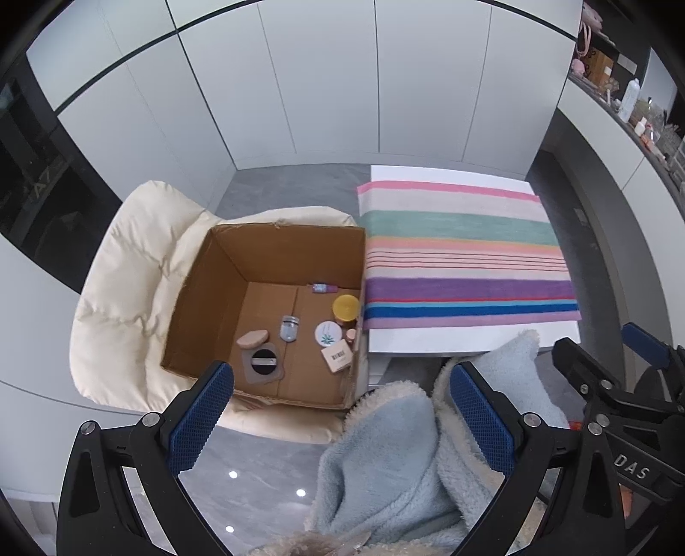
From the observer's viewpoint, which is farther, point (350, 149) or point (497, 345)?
point (350, 149)

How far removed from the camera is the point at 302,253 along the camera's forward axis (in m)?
0.494

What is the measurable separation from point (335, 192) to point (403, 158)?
0.435 m

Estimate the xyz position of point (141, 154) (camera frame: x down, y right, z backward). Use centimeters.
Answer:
(-53.7, -79.1, -71.6)

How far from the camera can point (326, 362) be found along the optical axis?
1.733 ft

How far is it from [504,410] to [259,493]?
3.447 ft

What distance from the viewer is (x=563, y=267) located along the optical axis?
526 mm

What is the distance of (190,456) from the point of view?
2.51 inches

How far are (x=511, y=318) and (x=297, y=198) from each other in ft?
3.761

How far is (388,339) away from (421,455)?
0.239 metres

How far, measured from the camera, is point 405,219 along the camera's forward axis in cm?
62.3

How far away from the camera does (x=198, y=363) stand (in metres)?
0.441

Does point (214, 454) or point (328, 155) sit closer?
point (214, 454)

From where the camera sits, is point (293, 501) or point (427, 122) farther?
point (427, 122)

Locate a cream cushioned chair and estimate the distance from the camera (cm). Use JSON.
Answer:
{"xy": [120, 300], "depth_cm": 39.6}

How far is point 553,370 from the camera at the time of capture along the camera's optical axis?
2.643 ft

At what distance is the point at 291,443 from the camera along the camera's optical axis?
2.697 ft

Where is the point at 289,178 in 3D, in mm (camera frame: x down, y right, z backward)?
(-634, -287, -1382)
